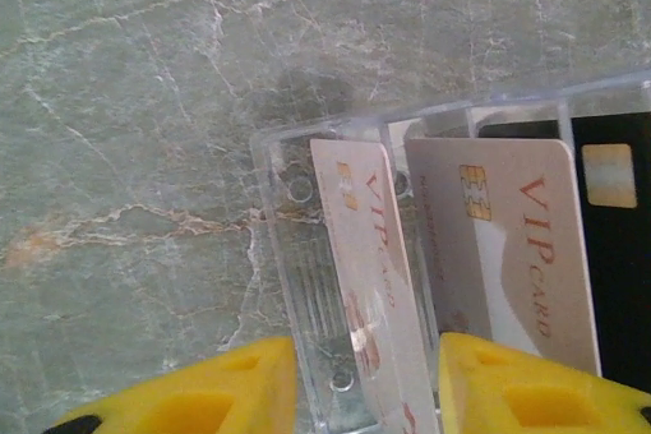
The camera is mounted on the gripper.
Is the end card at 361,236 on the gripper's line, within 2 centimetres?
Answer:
Yes
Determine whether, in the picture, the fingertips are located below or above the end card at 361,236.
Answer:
Below
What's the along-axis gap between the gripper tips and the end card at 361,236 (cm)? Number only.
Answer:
2.7
